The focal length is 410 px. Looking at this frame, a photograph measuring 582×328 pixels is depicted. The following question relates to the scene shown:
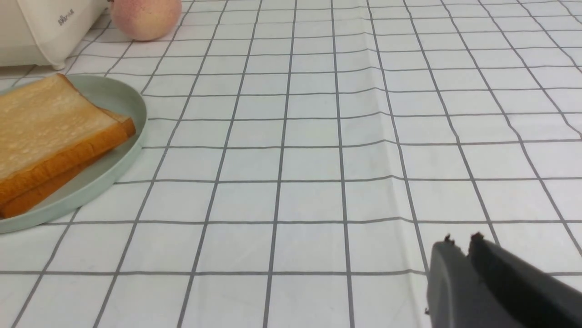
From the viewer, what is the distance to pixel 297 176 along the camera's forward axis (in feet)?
1.05

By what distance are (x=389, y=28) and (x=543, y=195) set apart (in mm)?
274

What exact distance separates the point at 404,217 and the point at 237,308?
12.5 centimetres

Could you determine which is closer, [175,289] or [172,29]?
[175,289]

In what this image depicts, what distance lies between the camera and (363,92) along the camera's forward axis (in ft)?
1.29

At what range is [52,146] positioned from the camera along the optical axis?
0.30 metres

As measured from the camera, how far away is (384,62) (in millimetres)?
432

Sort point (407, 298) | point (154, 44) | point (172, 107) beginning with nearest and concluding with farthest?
point (407, 298)
point (172, 107)
point (154, 44)

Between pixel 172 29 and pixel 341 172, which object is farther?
pixel 172 29

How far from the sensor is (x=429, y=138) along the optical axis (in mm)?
342

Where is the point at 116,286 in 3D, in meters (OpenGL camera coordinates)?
(-0.115, -0.072, -0.260)

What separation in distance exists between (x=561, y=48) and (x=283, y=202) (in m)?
0.34

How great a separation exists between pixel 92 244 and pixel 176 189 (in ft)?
0.22

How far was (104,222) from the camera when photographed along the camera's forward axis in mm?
297

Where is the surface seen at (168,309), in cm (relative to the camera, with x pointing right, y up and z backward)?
(-7.8, -8.2, -24.8)

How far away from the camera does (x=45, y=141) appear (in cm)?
30.6

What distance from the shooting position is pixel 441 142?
1.104 ft

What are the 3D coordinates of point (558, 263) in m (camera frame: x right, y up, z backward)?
(0.157, -0.056, -0.252)

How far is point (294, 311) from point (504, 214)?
0.16 metres

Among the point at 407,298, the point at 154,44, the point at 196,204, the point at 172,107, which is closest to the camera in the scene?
the point at 407,298

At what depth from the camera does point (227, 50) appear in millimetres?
469

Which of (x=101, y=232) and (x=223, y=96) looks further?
(x=223, y=96)

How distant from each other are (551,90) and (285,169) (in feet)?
0.83
